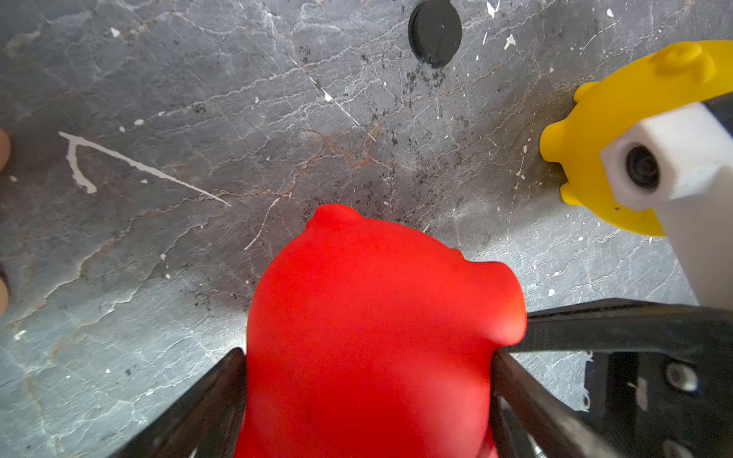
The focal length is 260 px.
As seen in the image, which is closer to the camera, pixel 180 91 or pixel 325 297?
pixel 325 297

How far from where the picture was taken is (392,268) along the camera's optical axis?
8.3cm

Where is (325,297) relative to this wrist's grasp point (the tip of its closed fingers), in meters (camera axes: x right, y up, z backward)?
(-0.012, 0.028, 0.016)

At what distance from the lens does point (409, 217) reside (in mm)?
174

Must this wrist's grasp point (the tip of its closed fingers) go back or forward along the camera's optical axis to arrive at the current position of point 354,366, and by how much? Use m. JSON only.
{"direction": "back", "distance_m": 0.020}

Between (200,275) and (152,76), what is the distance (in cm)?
9.0

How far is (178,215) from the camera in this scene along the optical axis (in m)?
0.127

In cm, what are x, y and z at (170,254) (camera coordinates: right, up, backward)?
(-9.8, -1.7, -12.9)

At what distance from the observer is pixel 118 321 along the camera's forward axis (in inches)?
4.95

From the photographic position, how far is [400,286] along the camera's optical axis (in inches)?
3.18

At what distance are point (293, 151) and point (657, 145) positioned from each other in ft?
0.524

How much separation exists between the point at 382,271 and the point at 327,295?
0.019 m

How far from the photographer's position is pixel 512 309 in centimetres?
8.3

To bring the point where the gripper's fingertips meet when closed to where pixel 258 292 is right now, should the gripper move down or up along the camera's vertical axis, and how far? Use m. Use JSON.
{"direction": "up", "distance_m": 0.027}

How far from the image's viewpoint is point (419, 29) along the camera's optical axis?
14.9cm

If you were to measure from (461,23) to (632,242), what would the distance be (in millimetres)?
289

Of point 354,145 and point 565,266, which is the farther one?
point 565,266

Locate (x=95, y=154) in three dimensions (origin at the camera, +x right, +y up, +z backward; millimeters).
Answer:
(-119, 27, -113)

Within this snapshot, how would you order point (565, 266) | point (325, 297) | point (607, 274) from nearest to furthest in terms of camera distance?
point (325, 297) < point (565, 266) < point (607, 274)

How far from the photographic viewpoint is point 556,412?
0.060 meters

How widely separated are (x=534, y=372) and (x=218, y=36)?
0.348 meters

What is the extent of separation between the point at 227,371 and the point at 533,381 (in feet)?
0.301

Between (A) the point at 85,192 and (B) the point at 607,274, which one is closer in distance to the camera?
(A) the point at 85,192

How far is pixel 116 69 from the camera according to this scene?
0.362 ft

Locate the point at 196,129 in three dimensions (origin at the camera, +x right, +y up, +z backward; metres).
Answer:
(-0.082, 0.041, -0.124)

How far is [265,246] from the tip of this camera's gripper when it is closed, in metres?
0.083

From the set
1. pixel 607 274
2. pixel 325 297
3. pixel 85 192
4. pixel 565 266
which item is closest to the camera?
pixel 325 297
